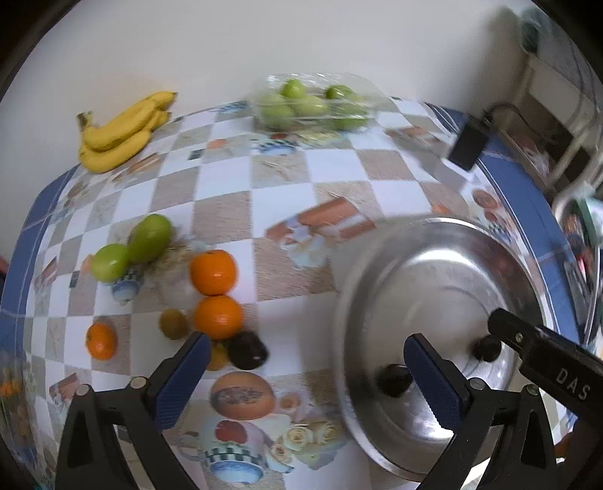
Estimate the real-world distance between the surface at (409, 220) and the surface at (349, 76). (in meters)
Approx. 0.302 m.
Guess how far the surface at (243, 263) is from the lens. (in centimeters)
Approx. 19.8 cm.
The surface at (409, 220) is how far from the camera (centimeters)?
Approx. 18.2 cm.
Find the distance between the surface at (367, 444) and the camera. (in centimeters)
Approx. 9.8 cm.
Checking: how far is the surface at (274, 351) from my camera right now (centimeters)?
Approx. 16.1 cm.
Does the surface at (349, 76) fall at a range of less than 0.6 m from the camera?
Yes.
